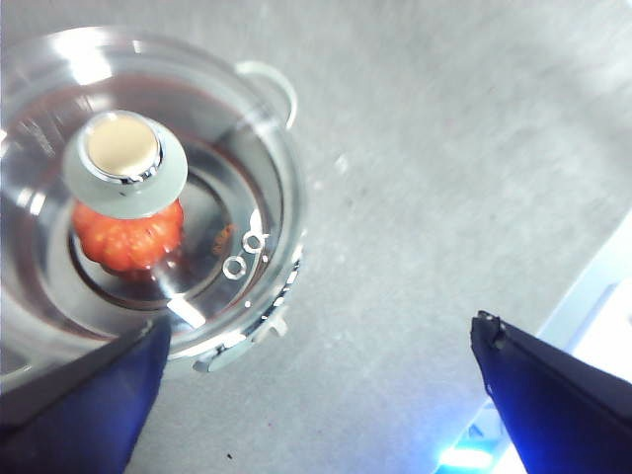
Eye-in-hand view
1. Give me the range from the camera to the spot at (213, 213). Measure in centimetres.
43.3 centimetres
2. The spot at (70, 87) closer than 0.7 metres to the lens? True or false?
True
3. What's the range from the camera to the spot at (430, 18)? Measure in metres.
0.608 metres
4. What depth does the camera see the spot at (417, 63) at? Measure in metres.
0.581 metres
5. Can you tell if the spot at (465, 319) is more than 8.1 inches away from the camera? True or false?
True
